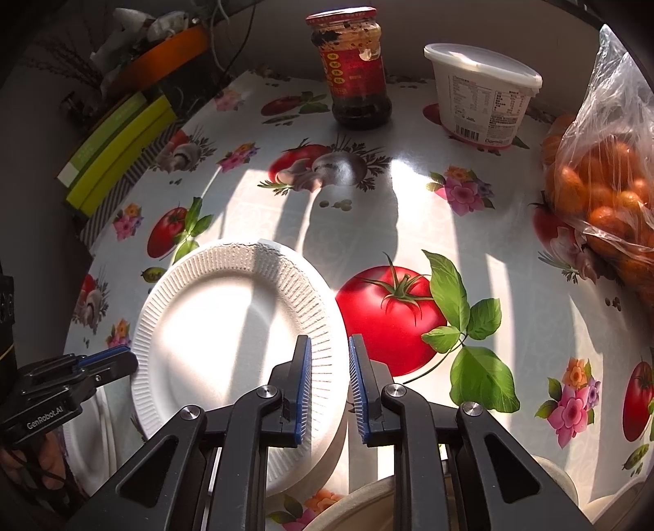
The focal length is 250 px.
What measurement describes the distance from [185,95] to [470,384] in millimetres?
674

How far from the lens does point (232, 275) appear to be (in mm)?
171

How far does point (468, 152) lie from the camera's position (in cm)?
18.9

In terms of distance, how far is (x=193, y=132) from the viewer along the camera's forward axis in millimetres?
305

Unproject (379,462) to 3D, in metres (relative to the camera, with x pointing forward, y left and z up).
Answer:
(0.107, -0.028, -0.099)

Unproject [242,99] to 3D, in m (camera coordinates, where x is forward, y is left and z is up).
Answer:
(0.336, 0.144, 0.306)

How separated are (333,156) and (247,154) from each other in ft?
0.376

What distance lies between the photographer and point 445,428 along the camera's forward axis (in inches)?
2.48

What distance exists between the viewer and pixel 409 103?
247 mm

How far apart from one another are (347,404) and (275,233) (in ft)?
0.440

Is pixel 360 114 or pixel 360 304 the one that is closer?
pixel 360 304

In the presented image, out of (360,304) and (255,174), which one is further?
(255,174)

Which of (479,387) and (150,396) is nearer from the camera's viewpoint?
(479,387)

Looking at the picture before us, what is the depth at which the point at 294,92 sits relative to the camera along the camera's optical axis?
33.5 centimetres

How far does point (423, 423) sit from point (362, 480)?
0.081 metres

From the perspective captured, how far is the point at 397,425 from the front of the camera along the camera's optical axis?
0.066 metres

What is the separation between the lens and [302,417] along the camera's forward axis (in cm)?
7.1

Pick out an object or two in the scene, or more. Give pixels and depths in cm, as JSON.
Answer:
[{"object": "white lidded tub", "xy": [482, 94], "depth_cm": 13.6}, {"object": "red-labelled sauce jar", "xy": [356, 74], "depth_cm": 17.5}]
